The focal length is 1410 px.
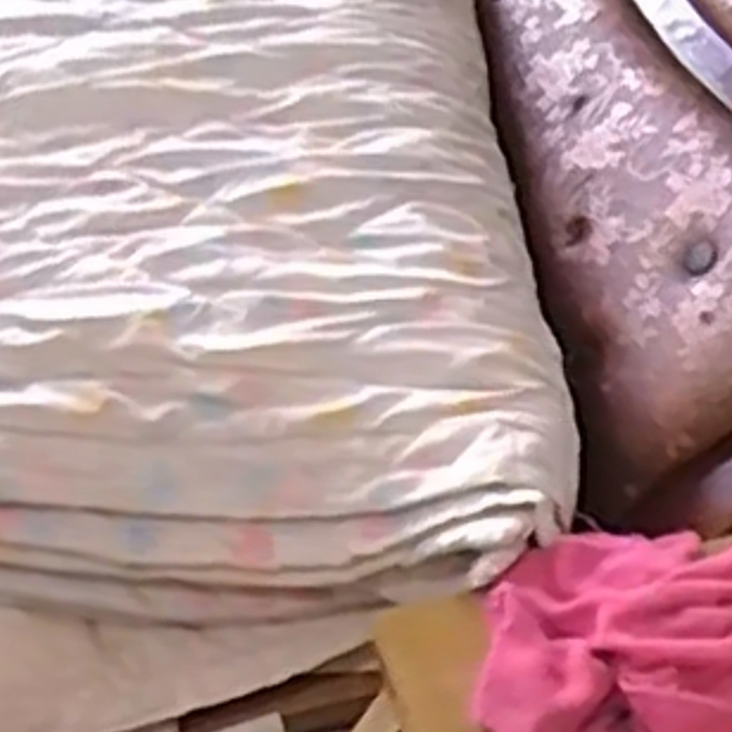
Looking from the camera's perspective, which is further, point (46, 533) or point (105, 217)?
point (105, 217)

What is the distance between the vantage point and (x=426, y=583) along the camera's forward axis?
0.731m

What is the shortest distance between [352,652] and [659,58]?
1.545 ft

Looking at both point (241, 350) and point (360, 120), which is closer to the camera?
point (241, 350)

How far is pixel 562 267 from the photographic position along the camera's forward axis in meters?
0.917

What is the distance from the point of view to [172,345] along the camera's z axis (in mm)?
761

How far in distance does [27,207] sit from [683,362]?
0.397 metres

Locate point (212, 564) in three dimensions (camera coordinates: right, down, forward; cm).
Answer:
(-7.7, 10.1, 73.1)

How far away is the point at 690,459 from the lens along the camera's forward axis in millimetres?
785

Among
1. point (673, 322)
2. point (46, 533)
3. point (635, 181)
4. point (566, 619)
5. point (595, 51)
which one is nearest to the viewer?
point (566, 619)

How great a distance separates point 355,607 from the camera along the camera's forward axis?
0.774 metres

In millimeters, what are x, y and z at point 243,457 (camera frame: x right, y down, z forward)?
(-62, 47, 734)

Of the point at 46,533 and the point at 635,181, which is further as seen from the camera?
the point at 635,181

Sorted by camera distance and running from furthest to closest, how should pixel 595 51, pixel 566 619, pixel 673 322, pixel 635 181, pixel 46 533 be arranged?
1. pixel 595 51
2. pixel 635 181
3. pixel 673 322
4. pixel 46 533
5. pixel 566 619

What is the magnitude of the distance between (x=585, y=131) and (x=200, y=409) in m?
0.374

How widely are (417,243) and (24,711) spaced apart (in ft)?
1.070

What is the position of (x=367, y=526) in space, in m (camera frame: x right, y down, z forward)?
(0.001, 0.082, 0.725)

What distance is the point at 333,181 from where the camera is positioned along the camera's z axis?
84.0cm

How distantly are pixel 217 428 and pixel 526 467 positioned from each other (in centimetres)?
16.2

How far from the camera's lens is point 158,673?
2.513 feet

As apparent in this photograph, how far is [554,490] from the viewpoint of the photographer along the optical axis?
0.700m

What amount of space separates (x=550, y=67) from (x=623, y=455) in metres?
0.351

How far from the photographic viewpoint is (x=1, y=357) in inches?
30.08
